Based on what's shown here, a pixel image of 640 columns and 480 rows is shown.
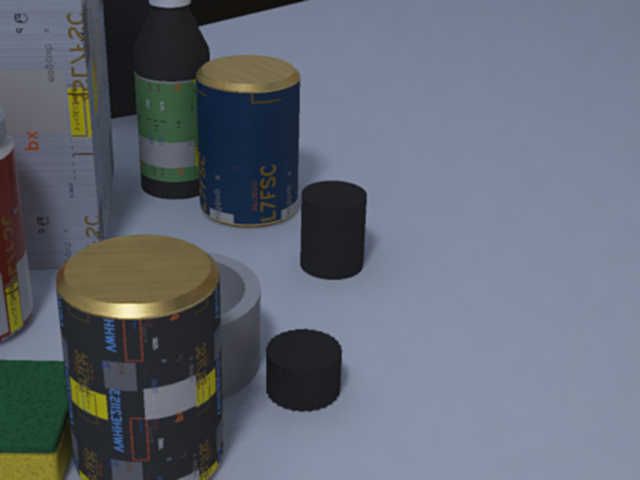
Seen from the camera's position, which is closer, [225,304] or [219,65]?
[225,304]

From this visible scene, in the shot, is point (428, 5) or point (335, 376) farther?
point (428, 5)

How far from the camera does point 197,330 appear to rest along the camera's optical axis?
457 mm

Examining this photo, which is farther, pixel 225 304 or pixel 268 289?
pixel 268 289

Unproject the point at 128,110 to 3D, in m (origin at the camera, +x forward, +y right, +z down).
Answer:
(0.941, -0.176, -0.119)

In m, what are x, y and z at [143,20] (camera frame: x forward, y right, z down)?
(0.913, -0.157, -0.195)

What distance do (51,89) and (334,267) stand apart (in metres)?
0.213

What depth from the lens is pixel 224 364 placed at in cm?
55.4

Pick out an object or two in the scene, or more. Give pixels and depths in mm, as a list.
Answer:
- can (248,140): 713 mm
- cylinder (333,229): 667 mm

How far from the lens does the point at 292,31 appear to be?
1206 millimetres

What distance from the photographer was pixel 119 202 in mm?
782

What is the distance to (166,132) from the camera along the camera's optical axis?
763 mm

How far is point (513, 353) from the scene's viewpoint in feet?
2.009

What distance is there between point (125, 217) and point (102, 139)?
0.063m

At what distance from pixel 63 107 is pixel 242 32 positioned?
587mm

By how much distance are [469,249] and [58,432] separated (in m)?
0.343

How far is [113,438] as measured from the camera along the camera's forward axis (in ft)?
1.537

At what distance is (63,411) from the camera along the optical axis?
50.5cm
